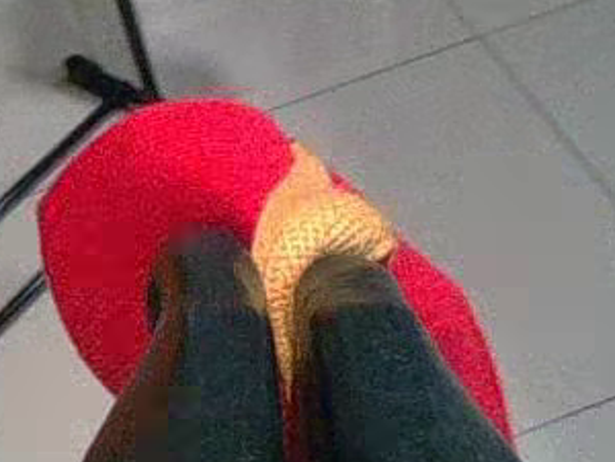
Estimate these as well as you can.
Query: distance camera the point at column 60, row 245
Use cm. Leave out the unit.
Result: 12.3
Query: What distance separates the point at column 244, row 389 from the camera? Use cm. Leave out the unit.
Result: 6.7
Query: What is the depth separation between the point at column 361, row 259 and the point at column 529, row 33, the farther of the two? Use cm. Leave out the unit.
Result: 104.0
